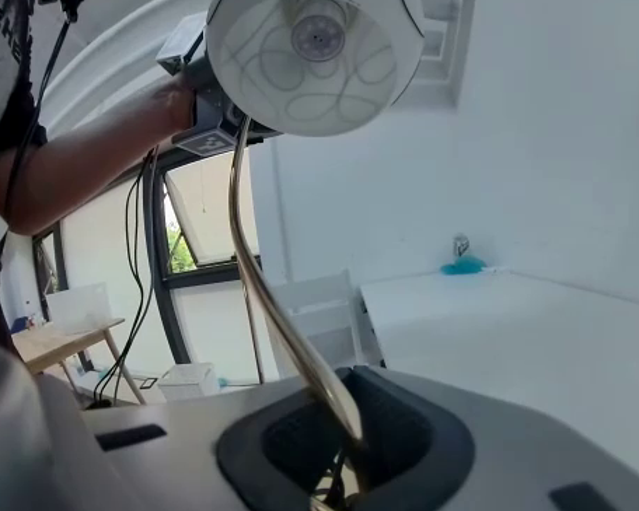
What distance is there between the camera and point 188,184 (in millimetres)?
1410

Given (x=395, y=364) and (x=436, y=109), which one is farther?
(x=436, y=109)

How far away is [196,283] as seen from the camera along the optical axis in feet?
4.34

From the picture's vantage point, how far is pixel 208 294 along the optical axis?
1343 mm

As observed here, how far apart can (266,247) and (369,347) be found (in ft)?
2.14

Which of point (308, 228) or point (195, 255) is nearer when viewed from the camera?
point (308, 228)

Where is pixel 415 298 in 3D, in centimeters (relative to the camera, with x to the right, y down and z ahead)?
(28.9, 13.1, 58.8)

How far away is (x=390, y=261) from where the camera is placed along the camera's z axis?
3.034 ft

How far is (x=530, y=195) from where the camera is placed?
0.50 metres

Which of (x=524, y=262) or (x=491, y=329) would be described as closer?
(x=491, y=329)

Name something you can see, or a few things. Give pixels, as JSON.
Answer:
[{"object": "shade", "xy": [314, 38]}]

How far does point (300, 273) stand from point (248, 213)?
2.073ft

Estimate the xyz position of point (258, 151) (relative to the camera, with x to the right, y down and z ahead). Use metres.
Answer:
(-0.290, -0.480, 0.935)

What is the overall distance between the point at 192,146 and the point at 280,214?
73.4 cm

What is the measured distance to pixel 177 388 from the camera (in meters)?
1.07

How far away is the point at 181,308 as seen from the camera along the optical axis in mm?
1393

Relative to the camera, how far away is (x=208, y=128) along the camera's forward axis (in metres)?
0.21

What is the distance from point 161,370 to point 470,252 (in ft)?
7.49
